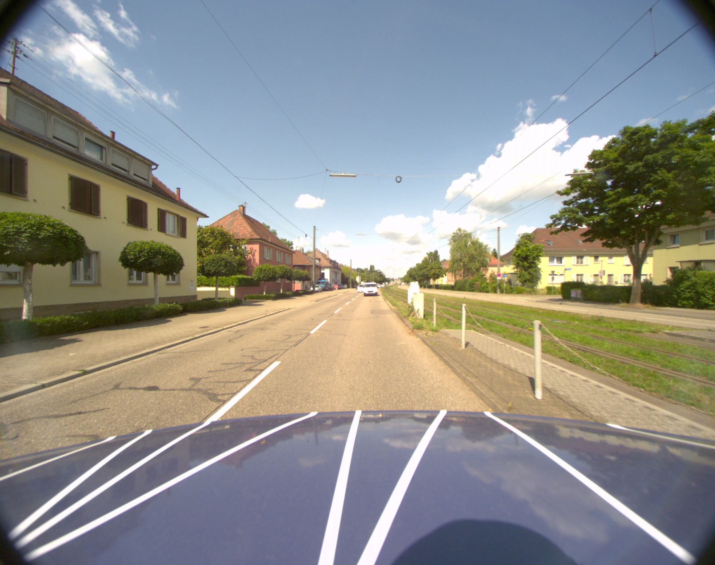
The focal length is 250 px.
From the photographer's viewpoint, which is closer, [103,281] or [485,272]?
[103,281]

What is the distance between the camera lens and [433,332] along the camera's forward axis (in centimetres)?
726

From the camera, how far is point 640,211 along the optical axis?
1515cm

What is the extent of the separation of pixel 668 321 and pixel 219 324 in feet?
69.8

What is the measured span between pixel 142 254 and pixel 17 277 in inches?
142

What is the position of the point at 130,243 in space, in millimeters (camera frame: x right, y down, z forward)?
(-12004, -2212, 13185)

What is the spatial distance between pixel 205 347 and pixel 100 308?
9.00 meters

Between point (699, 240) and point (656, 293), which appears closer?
point (656, 293)

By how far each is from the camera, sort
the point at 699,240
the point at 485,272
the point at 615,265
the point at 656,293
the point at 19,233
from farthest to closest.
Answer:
the point at 485,272 > the point at 615,265 > the point at 699,240 > the point at 656,293 > the point at 19,233

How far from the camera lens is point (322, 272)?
61987 mm

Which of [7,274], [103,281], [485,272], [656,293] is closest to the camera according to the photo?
[7,274]

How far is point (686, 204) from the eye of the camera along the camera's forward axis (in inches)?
562

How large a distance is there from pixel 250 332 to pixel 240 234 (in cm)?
2344

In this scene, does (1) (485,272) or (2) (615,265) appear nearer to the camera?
(2) (615,265)

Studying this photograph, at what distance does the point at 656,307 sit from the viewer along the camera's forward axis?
18.1m

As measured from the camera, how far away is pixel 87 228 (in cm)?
1117

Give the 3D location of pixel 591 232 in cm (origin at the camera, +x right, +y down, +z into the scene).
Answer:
(1907, -427, 2059)

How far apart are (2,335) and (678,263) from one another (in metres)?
37.2

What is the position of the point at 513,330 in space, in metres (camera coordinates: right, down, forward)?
(5.83, 1.71, 9.49)

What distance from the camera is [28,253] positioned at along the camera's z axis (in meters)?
6.86

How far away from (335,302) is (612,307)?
2178 centimetres

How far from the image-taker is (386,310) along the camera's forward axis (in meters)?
15.6

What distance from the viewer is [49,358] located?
5792 millimetres
